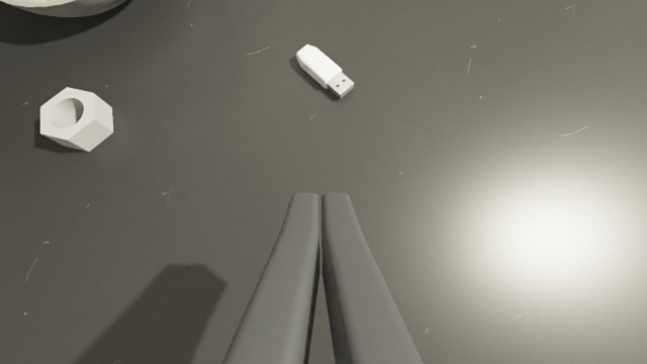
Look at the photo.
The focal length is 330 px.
Q1. Find the distance between the point at (152, 80) and the plug at (324, 71). In inches, please. Number only.
A1. 4.6

Q2. How far does the plug at (324, 71) lie from the point of view of this shot in inches? Number only.
A2. 7.9

Q3. Estimate how far the point at (611, 41) lies from the point at (285, 60) in the physical scene. In inches, please. Number only.
A3. 8.2

Q4. So how far away from us is the nut at (70, 112) in this picture in inches? Number only.
A4. 8.1

Q5. How far is the point at (156, 153) from where the picture was taken in inches? Number only.
A5. 7.9

Q6. Camera-to-point at (524, 298) range in inches? Number only.
A6. 6.4

